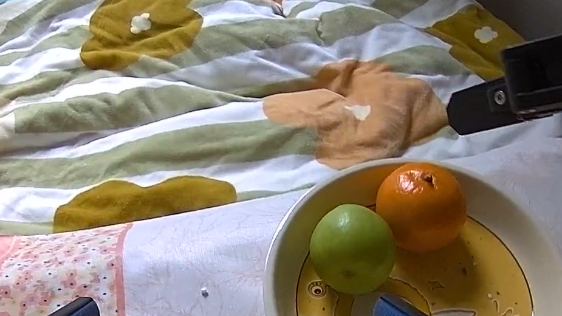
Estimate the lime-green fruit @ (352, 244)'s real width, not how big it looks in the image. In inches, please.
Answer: 2.1 in
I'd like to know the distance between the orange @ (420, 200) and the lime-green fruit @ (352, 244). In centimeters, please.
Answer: 5.6 cm
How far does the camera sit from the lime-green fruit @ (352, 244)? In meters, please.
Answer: 0.253 m
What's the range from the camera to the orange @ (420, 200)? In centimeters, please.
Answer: 26.6 cm
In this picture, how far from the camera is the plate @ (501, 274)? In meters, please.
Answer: 0.269 m
